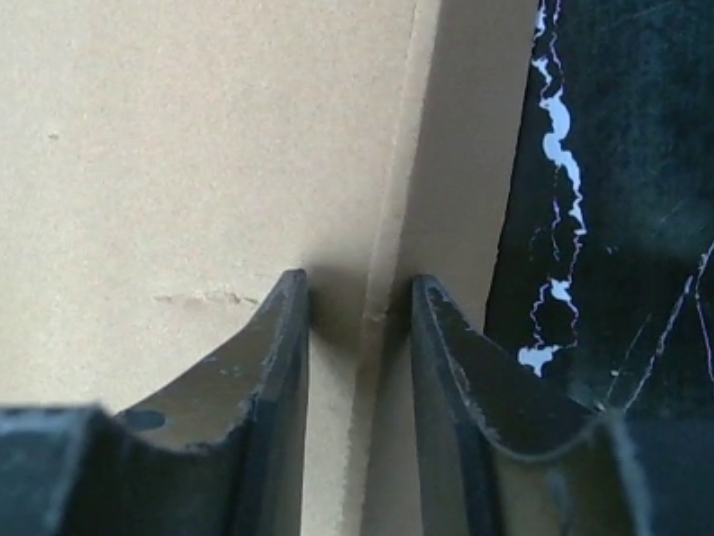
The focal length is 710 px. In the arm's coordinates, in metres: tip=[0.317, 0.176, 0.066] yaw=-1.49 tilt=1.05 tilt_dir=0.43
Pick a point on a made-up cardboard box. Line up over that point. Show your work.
Made-up cardboard box: pixel (103, 105)
Where the gripper would land: (361, 291)
Error right in the picture ~ -0.068 m
Error up in the picture ~ 0.046 m
Picture right, in the arm's axes = (cos(yaw), sin(yaw)) = (cos(-1.49), sin(-1.49)) = (0.081, -0.997)
Picture up, in the arm's axes = (-sin(yaw), cos(yaw)) = (0.997, 0.081)
Move = error right * picture right + error up * picture up = -0.068 * (0.081, -0.997) + 0.046 * (0.997, 0.081) = (0.040, 0.072) m
New position = tip + move = (0.317, 0.176) + (0.040, 0.072) = (0.357, 0.248) m
Length of the move = sqrt(0.040**2 + 0.072**2) = 0.082 m
Already lined up (within 0.02 m)? 0.082 >= 0.02, so no
